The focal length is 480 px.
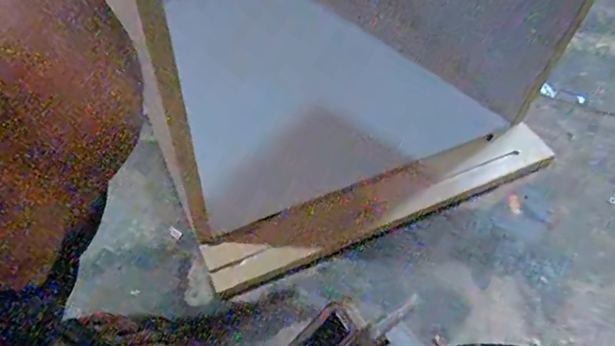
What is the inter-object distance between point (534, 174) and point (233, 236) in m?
0.405

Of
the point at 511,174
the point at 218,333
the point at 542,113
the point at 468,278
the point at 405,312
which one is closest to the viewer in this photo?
the point at 405,312

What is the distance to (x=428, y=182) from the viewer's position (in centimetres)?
62.9

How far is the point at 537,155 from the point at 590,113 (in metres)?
0.136

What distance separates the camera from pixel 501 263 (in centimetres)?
58.3

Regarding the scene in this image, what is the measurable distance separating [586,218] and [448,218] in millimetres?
179

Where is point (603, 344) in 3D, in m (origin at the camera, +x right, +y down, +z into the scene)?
(0.317, 0.184, 0.519)

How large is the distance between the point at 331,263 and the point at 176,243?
188 millimetres

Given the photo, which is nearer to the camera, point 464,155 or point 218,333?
point 218,333

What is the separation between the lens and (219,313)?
533mm

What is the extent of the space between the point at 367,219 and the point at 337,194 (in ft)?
0.157

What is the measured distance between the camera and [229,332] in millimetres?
518

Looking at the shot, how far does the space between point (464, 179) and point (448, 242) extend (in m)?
0.096

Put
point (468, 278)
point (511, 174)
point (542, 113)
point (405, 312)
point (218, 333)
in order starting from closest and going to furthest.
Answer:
point (405, 312)
point (218, 333)
point (468, 278)
point (511, 174)
point (542, 113)

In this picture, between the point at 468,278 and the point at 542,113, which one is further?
the point at 542,113

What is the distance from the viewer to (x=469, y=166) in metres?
0.651

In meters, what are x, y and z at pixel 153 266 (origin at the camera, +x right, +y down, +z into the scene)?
(-0.181, 0.111, 0.570)

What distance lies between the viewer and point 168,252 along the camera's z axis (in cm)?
58.0

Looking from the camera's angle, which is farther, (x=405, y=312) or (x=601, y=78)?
(x=601, y=78)

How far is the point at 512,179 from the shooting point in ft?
2.123

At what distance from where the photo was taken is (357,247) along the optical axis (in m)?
0.583

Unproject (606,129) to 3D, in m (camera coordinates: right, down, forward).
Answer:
(0.427, -0.062, 0.694)

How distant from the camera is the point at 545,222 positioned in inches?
24.29
